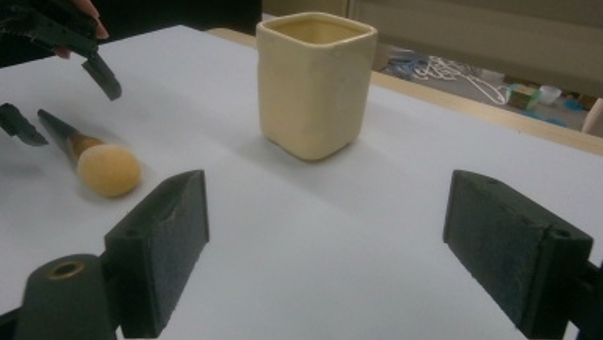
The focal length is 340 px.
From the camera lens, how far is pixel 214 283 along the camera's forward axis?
8.37 inches

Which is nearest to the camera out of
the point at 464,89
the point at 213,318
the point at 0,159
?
the point at 213,318

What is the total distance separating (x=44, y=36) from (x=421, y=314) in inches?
13.89

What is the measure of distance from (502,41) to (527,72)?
0.528ft

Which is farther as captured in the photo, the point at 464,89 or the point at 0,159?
the point at 464,89

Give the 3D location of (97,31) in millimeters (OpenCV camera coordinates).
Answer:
(-194, -131, 315)

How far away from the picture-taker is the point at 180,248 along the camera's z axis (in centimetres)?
7.9

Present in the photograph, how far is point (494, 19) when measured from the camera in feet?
4.382

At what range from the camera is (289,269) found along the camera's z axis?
0.733 feet

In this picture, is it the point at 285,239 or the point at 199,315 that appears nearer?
the point at 199,315

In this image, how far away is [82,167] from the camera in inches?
10.18

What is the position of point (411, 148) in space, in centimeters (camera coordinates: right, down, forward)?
(11.0, -2.1, 34.1)

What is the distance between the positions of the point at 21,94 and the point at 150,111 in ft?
0.552

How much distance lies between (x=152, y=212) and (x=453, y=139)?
349mm

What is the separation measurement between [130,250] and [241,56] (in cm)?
50.2

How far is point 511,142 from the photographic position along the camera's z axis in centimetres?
36.3

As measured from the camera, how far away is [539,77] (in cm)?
135.2

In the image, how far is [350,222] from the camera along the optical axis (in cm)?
25.9

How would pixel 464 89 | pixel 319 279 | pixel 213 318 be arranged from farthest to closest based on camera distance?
pixel 464 89 → pixel 319 279 → pixel 213 318

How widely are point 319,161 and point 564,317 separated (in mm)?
251

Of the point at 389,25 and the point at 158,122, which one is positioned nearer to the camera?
the point at 158,122

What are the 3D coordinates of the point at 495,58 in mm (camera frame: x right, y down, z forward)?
(804, -463, 1408)

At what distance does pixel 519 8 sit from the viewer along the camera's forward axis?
4.175ft
